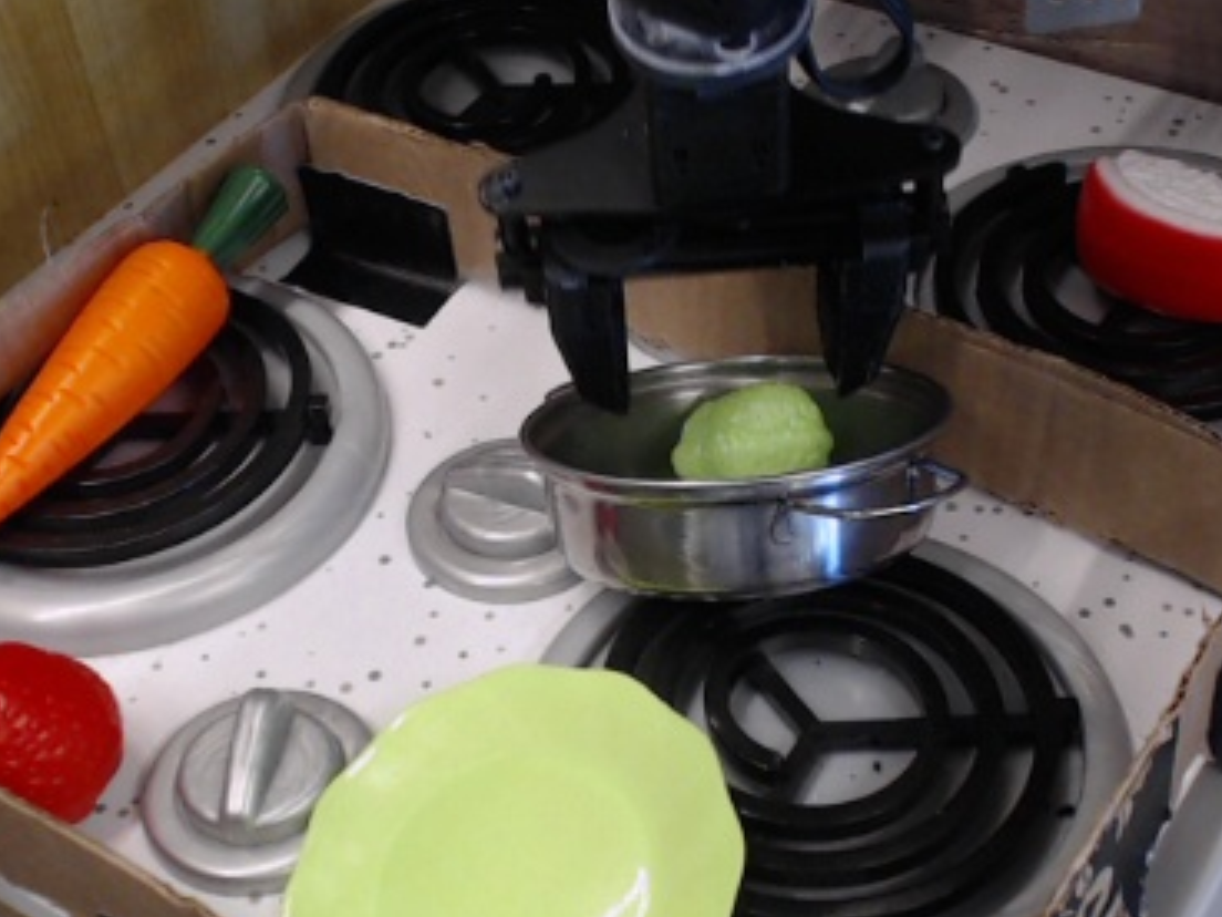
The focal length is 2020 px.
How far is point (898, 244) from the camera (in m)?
0.435
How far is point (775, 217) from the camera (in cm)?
44.5
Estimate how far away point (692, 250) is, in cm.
44.4
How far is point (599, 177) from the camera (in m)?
0.430
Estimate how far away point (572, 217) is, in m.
0.439
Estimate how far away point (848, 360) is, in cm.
46.5
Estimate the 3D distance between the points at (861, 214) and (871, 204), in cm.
0.3
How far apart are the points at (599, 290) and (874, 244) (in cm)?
6.0
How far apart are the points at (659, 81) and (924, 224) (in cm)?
7.8
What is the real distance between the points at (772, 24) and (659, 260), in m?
0.072
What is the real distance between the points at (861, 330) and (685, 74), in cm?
9.2
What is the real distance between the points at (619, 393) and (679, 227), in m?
0.045
